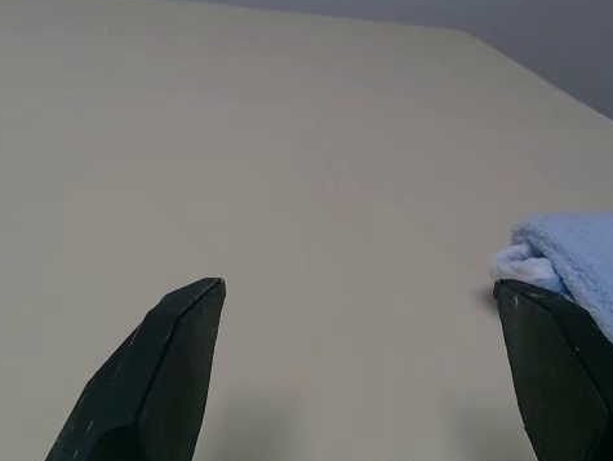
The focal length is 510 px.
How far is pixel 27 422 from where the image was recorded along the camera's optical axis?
5.55 inches

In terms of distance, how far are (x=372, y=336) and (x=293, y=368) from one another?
1.38 inches

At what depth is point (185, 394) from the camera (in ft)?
0.323

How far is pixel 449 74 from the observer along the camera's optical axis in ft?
2.018

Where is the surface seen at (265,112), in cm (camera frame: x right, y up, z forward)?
(-3.2, 9.1, 40.8)

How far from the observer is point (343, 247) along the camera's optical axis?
0.243m

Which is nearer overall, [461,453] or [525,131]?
[461,453]

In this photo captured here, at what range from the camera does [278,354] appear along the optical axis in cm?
17.6

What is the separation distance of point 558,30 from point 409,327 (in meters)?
0.863

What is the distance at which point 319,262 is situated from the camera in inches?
9.02

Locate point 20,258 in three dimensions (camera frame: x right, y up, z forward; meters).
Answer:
(-0.117, -0.012, 0.207)

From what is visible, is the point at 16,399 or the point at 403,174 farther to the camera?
the point at 403,174

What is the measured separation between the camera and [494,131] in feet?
1.437

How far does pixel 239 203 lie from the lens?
0.885ft

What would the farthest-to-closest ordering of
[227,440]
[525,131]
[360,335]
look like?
[525,131] → [360,335] → [227,440]

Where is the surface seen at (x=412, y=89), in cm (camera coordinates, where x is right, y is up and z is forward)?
(11.0, 14.3, 53.1)

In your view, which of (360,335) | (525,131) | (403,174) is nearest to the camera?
(360,335)

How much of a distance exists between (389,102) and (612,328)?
0.361 meters

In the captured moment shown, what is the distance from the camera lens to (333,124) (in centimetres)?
40.1

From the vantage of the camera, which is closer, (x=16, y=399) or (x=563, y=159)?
(x=16, y=399)

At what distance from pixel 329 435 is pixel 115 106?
320 millimetres

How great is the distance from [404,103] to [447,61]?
25.2 cm

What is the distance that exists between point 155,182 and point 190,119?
11.0 cm
